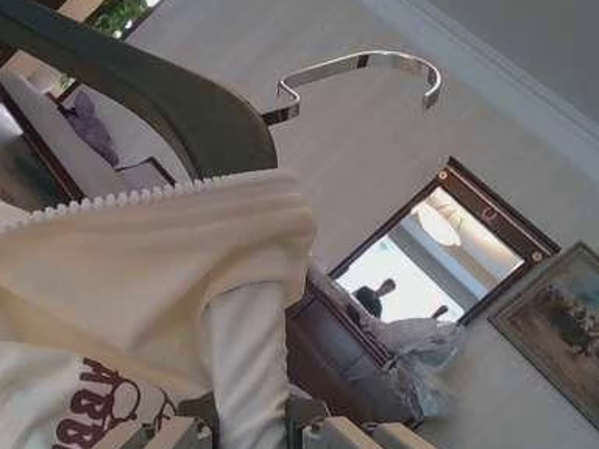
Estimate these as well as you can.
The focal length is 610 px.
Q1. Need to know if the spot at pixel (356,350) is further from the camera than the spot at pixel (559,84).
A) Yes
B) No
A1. B)

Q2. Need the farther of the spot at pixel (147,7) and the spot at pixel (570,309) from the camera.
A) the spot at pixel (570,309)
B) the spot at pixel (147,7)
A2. B)

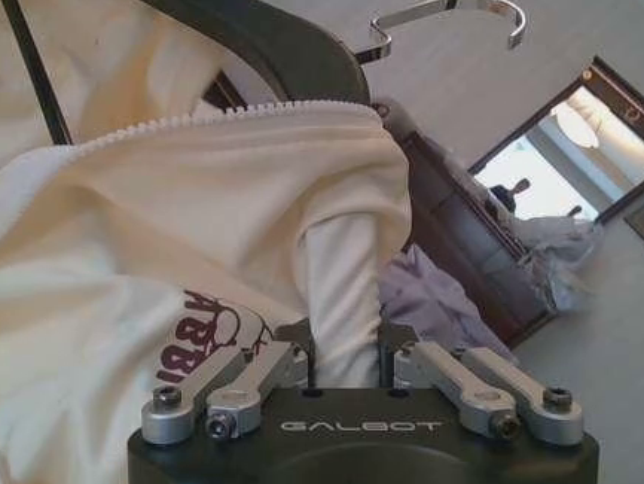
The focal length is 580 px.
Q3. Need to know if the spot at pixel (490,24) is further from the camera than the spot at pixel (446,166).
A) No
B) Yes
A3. B)

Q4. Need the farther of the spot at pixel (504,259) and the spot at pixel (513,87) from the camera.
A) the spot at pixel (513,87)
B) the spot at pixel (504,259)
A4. A)

